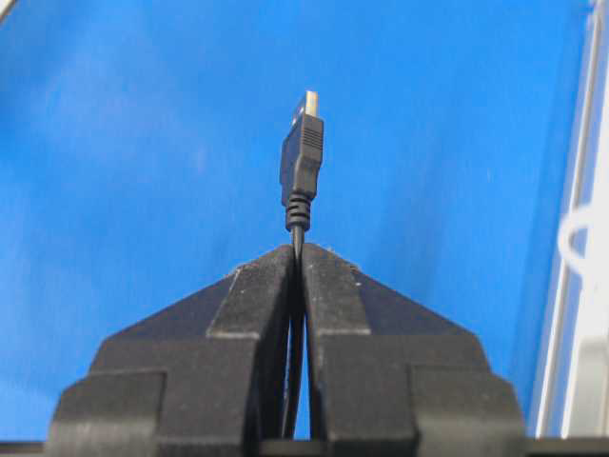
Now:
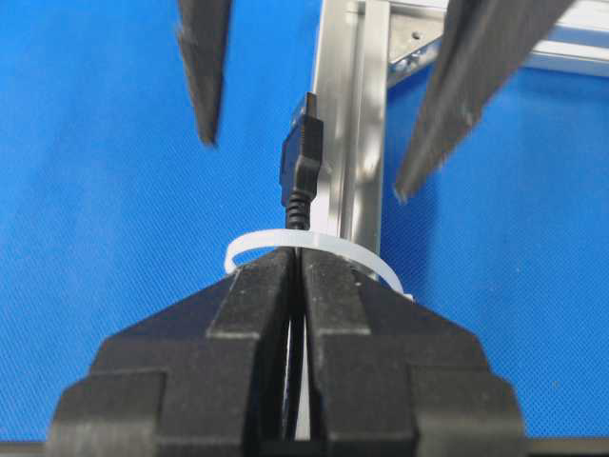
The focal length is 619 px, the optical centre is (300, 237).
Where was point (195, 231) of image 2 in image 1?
[464, 195]
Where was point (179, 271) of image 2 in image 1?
[448, 231]
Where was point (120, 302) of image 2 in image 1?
[392, 250]
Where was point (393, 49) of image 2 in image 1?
out of view
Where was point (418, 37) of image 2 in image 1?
out of view
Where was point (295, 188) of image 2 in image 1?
moved
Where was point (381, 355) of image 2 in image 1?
on the gripper
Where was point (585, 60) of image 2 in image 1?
out of view
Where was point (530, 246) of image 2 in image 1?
out of view
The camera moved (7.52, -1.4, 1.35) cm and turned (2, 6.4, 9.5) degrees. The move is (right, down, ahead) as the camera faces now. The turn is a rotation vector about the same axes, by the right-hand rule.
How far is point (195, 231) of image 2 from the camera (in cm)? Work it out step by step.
Same point in image 1: (464, 195)
Lens distortion: small
Without the rotation = (464, 195) rotated by (-2, -6.4, -9.5) degrees = (385, 197)
Parallax in x = 385 - 195 = 190 px
Pixels from centre = 385 - 300 = 85 px
Depth = (focal length · move right - pixels from centre · move ahead) / parallax = (619 · 7.52 - 85 · 1.35) / 190 = (4654.88 - 114.75) / 190 = 4540.13 / 190 = 23.9 cm
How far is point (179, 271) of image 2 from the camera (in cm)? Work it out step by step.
Same point in image 1: (448, 231)
Lens distortion: small
Without the rotation = (448, 231) rotated by (-2, -6.4, -9.5) degrees = (376, 234)
Parallax in x = 376 - 179 = 197 px
Pixels from centre = 376 - 300 = 76 px
Depth = (focal length · move right - pixels from centre · move ahead) / parallax = (619 · 7.52 - 76 · 1.35) / 197 = (4654.88 - 102.6) / 197 = 4552.28 / 197 = 23.1 cm
